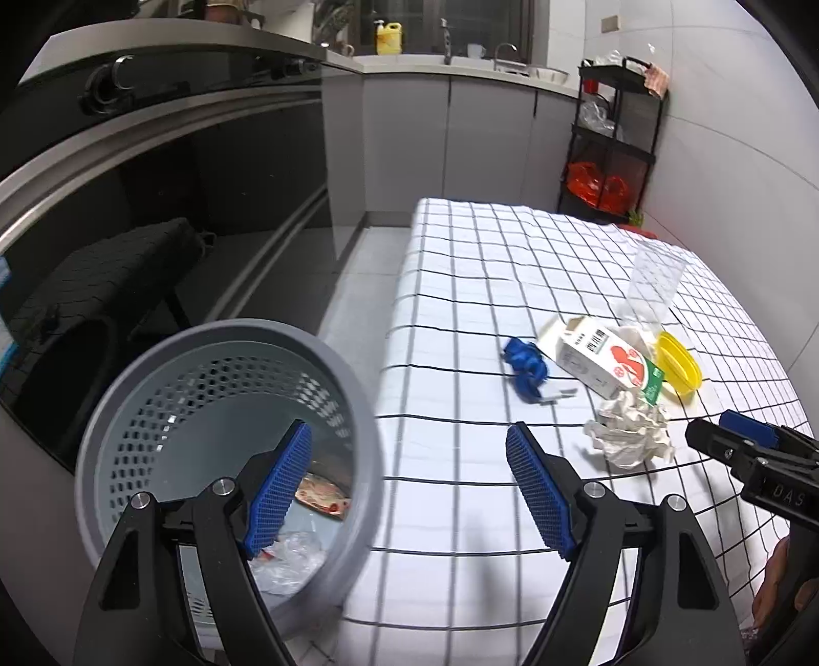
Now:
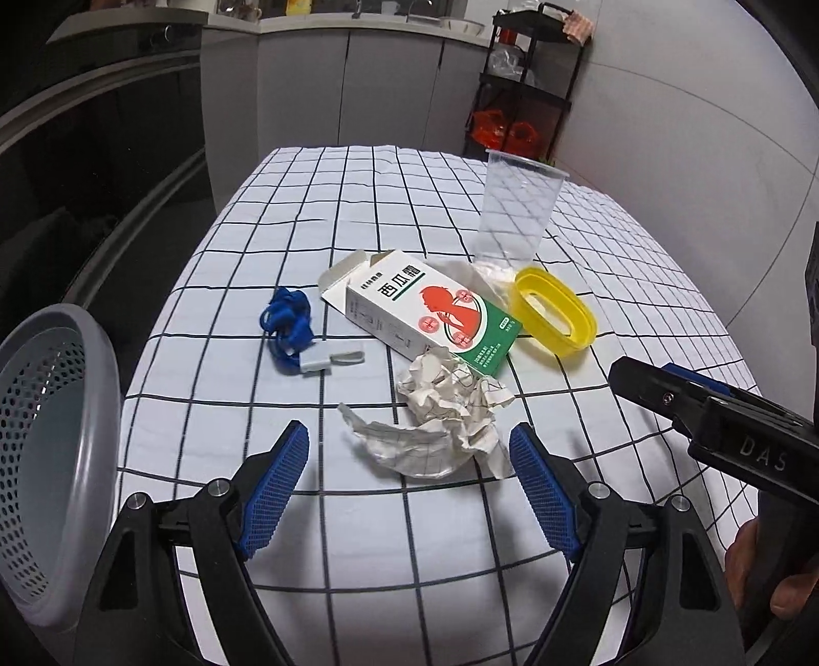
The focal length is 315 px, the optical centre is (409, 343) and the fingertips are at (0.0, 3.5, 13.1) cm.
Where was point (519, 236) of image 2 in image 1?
[644, 302]
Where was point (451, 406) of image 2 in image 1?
[650, 420]
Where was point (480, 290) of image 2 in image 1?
[640, 349]
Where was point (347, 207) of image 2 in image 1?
[520, 269]
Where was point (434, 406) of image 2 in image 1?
[642, 420]
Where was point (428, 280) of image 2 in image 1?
[611, 341]
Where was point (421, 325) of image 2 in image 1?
[615, 372]
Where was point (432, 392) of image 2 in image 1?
[638, 412]
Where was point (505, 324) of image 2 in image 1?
[656, 372]
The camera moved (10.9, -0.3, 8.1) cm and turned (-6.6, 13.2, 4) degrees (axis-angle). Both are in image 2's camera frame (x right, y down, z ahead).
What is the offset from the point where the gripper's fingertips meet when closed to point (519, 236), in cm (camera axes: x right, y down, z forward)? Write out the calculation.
Match in image 1: (644, 302)
Lens distortion: too large to triangulate
Depth ≈ 24.9 cm
Right of the camera ≈ 9.5 cm
Down from the camera ≈ -9.2 cm
Offset = (right, down, depth) − fingertips = (9.5, -9.2, 24.9) − (0.0, 3.5, 13.1) = (9.5, -12.7, 11.8) cm
If I closed now, would that point be between the fingertips? no
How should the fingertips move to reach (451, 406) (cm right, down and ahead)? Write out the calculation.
Match in image 1: (650, 420)
Lens distortion: too large to triangulate
Depth ≈ 12.3 cm
Right of the camera = (x − centre x) × depth ÷ focal length = (451 − 409) × 12.3 ÷ 315 = 1.6 cm
Down from the camera = (y − centre y) × depth ÷ focal length = (406 − 343) × 12.3 ÷ 315 = 2.5 cm
Offset = (right, down, depth) − fingertips = (1.6, 2.5, 12.3) − (0.0, 3.5, 13.1) = (1.6, -1.0, -0.8) cm
If I closed now, would that point be between the fingertips? maybe
